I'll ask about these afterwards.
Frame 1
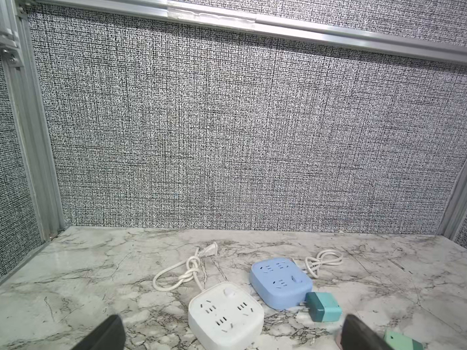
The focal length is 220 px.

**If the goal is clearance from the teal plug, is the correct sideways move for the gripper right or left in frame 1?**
left

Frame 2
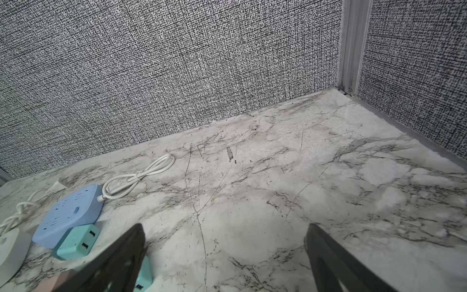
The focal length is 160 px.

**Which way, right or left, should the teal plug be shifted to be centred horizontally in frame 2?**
right

